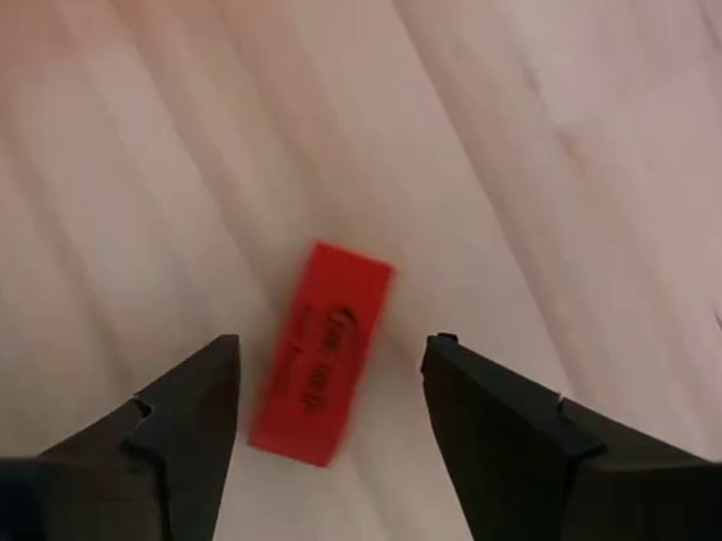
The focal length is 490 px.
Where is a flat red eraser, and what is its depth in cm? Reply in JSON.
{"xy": [325, 354], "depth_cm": 10.7}
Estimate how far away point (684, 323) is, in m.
0.126
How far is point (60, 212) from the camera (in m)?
0.111
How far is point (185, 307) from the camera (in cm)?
11.4
